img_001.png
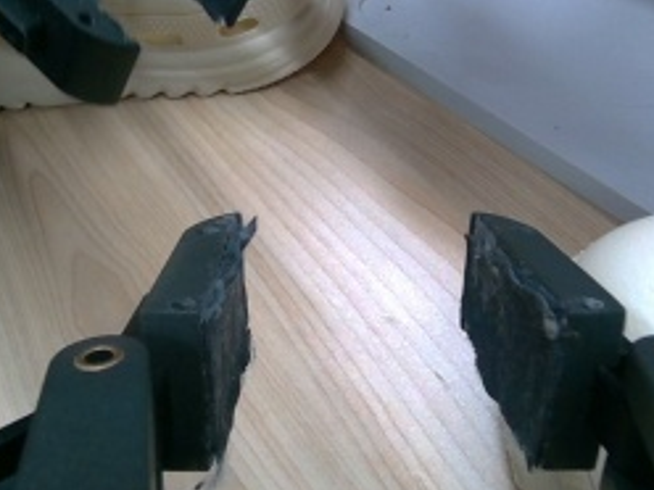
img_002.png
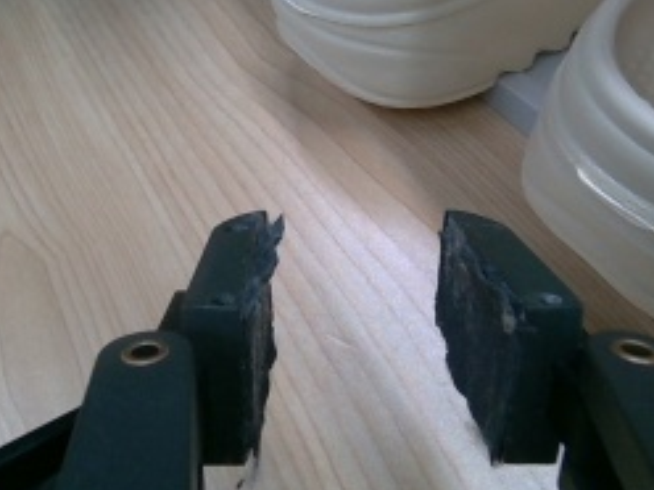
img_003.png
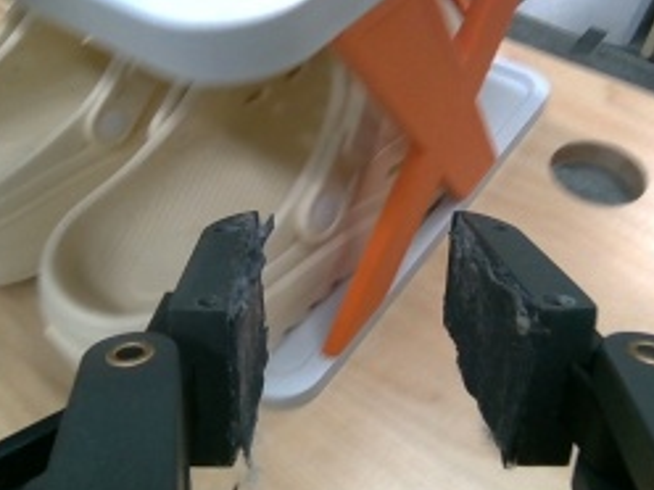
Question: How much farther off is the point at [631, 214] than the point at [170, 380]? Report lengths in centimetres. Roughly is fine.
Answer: 23 centimetres

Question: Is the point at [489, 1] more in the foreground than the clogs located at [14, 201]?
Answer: Yes

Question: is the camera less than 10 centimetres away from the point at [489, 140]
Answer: No

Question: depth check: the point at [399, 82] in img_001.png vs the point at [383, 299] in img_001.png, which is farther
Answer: The point at [399, 82] in img_001.png

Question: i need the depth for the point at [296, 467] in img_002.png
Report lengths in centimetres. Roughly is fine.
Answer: 15 centimetres

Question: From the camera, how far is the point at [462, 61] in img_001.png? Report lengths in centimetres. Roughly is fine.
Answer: 25 centimetres

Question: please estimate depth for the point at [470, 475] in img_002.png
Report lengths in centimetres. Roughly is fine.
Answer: 14 centimetres

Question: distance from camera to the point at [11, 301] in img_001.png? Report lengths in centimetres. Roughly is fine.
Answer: 23 centimetres

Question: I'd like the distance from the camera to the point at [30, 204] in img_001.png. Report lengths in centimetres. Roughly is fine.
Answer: 25 centimetres

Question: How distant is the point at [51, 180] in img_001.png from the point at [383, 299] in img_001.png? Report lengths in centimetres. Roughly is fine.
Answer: 16 centimetres

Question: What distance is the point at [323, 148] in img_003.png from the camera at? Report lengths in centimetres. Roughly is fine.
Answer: 21 centimetres

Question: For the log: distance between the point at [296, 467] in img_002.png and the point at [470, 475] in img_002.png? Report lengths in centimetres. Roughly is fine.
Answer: 4 centimetres

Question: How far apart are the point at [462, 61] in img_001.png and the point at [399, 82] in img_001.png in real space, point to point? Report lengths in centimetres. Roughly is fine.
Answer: 3 centimetres

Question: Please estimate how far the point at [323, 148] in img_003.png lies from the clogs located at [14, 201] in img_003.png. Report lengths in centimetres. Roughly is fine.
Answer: 13 centimetres

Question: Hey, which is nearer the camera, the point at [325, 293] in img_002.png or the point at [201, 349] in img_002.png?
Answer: The point at [201, 349] in img_002.png

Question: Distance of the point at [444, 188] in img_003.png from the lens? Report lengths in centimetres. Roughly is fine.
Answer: 28 centimetres

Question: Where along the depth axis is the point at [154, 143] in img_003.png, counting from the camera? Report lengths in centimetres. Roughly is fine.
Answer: 23 centimetres

